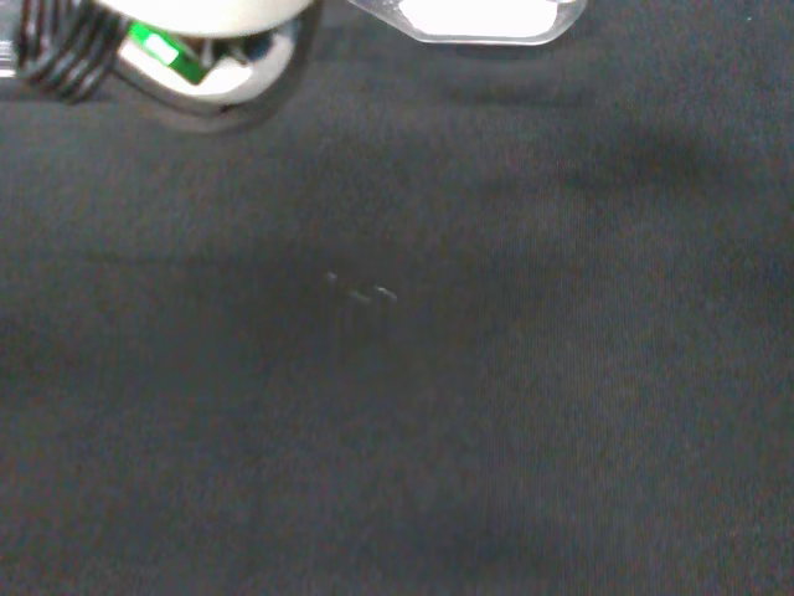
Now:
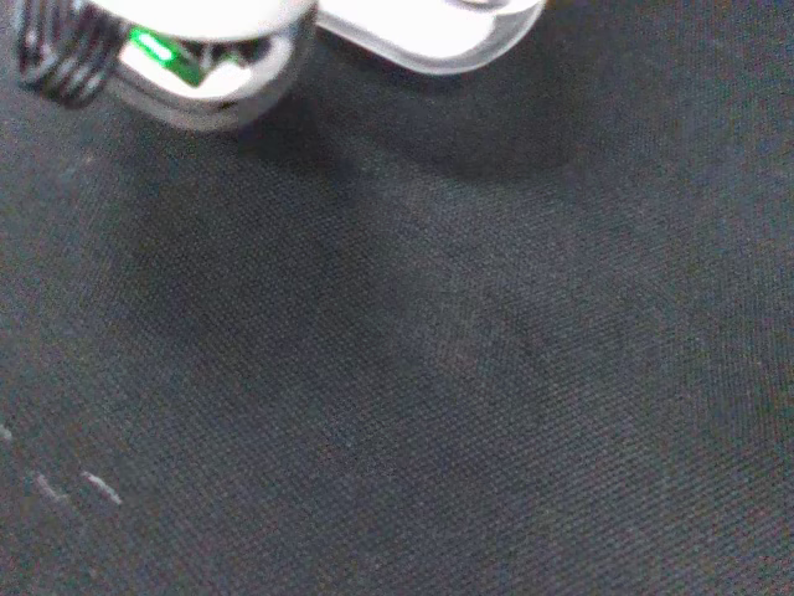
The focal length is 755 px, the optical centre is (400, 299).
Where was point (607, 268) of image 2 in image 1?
[626, 149]
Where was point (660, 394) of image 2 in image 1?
[665, 209]
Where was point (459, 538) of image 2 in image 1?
[567, 292]
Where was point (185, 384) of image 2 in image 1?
[410, 243]
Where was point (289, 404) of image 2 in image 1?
[465, 244]
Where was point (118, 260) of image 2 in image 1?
[357, 188]
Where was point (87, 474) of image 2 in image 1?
[375, 290]
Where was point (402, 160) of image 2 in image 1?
[498, 109]
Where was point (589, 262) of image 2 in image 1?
[616, 147]
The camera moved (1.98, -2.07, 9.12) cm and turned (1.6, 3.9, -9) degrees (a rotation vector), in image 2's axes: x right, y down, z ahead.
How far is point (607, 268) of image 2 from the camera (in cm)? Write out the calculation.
Match in image 1: (626, 149)
Lens distortion: small
With the camera's turn undone = (626, 149) rotated by (-1.6, -3.9, 9) degrees = (589, 206)
Parallax in y = 206 - 268 = -62 px
Pixels from centre = 206 - 299 = -93 px
Depth = (focal length * move down - pixels from centre * move ahead) / parallax = (755 * (-2.07) - (-93) * 9.12) / (-62) = (-1562.85 - (-848.16)) / (-62) = -714.69 / (-62) = 11.5 cm
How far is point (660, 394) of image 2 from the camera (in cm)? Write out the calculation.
Match in image 1: (665, 209)
Lens distortion: small
With the camera's turn undone = (665, 209) rotated by (-1.6, -3.9, 9) degrees = (617, 269)
Parallax in y = 269 - 394 = -125 px
Pixels from centre = 269 - 299 = -30 px
Depth = (focal length * move down - pixels from centre * move ahead) / parallax = (755 * (-2.07) - (-30) * 9.12) / (-125) = (-1562.85 - (-273.6)) / (-125) = -1289.25 / (-125) = 10.3 cm
